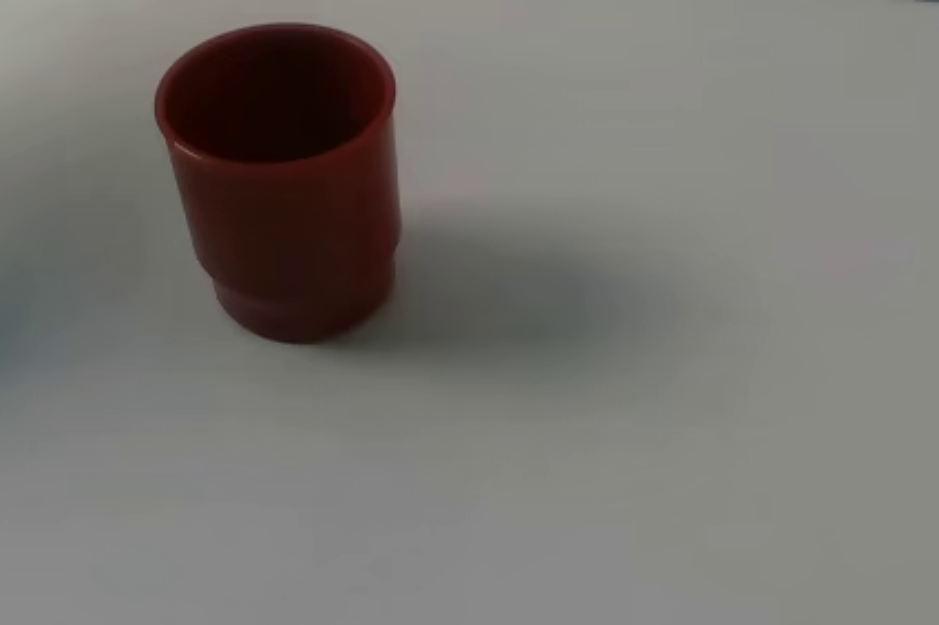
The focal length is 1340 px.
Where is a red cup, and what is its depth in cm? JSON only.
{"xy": [281, 184], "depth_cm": 39.6}
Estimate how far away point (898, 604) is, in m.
0.40
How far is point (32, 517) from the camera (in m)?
0.41
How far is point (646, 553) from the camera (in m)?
0.41
